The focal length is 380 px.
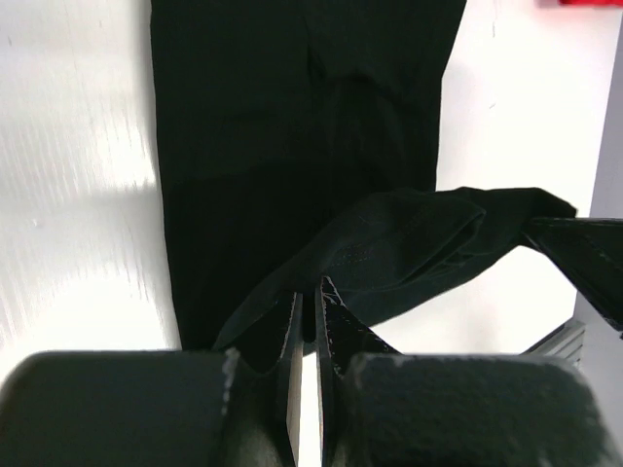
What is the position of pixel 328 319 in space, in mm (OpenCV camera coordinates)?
(4, 20, 98)

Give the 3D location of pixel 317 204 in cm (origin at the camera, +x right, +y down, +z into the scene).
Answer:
(0.2, -2.4, 26.7)

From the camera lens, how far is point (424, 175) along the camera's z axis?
1.064 ft

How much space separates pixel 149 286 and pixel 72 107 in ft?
0.336

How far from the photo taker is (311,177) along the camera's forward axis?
25.9 centimetres

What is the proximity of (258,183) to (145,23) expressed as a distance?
10.2 centimetres

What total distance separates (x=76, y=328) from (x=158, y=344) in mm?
47

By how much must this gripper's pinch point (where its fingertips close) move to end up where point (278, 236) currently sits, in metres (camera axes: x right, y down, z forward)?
(-0.022, -0.019, 0.106)

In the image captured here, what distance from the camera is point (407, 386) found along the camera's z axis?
32 millimetres

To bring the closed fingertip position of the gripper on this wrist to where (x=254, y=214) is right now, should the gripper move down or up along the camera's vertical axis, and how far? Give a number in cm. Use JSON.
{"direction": "up", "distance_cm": 3.3}

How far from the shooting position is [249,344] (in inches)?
3.21

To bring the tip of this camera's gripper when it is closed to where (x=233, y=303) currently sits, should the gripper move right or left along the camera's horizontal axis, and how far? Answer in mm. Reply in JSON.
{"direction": "left", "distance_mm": 51}

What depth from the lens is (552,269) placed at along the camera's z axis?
1.808 ft

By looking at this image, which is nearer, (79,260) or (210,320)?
(79,260)

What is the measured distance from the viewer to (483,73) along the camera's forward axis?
1.167 feet

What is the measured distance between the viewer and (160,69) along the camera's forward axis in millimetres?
197

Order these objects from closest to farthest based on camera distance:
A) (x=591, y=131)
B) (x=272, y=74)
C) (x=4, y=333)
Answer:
1. (x=4, y=333)
2. (x=272, y=74)
3. (x=591, y=131)

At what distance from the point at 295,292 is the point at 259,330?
1.27 inches

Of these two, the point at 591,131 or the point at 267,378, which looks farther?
the point at 591,131

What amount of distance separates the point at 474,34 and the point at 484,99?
59 millimetres

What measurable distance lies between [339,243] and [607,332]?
71.3cm

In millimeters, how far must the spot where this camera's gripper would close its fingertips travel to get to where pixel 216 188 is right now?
106

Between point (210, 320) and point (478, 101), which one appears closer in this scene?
point (210, 320)

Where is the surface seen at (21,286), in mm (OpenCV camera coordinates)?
(-146, 23, 189)

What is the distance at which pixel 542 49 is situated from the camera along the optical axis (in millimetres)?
406

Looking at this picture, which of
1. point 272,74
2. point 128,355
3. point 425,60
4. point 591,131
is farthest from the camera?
point 591,131

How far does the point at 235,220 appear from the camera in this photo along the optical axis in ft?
0.774
